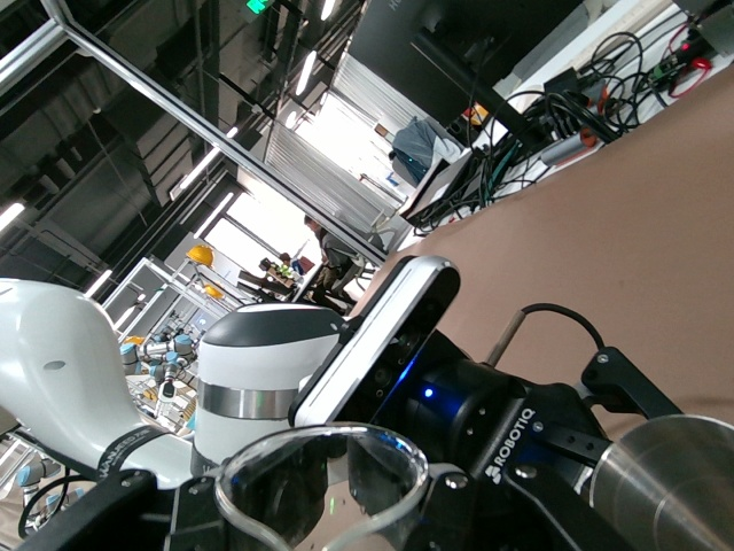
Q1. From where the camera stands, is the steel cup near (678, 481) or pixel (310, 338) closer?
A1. Looking at the steel cup near (678, 481) and pixel (310, 338), what sits nearer the lens is the steel cup near (678, 481).

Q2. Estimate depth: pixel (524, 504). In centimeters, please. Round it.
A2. In camera coordinates, pixel (524, 504) has a depth of 10 centimeters.

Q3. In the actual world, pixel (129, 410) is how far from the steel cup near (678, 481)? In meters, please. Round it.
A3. The 3D distance between pixel (129, 410) and the steel cup near (678, 481) comes to 0.43 meters.

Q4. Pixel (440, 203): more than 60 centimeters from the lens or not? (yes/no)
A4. yes

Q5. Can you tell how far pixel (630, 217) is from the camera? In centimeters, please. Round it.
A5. Pixel (630, 217) sits 47 centimeters from the camera.

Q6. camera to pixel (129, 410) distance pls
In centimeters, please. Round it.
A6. The camera sees pixel (129, 410) at a depth of 42 centimeters.

